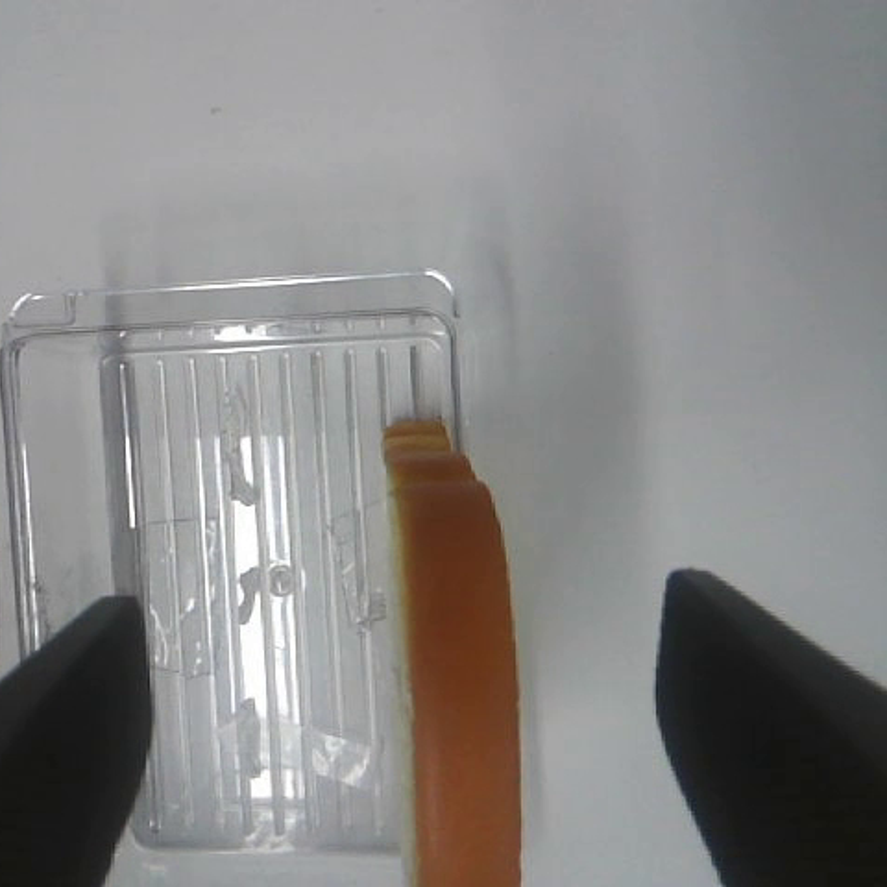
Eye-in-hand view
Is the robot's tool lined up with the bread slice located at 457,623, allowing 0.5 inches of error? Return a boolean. false
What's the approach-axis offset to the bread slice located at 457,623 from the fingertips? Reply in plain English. Still 1.7 inches.
